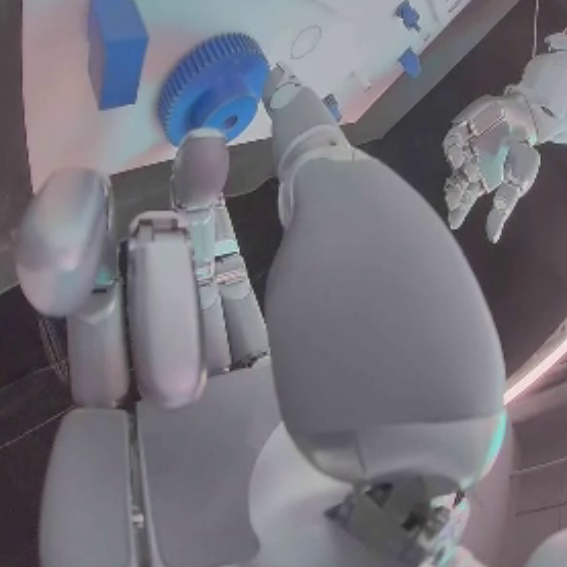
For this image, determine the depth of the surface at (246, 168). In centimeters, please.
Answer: 27.2 centimeters
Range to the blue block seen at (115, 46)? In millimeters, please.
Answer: 47 millimeters
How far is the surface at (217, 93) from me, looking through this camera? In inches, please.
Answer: 4.0 inches
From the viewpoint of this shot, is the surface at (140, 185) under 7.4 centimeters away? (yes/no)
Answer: no
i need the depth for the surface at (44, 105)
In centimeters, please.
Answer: 6.7 centimeters
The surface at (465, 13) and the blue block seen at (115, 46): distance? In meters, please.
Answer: 0.403 meters
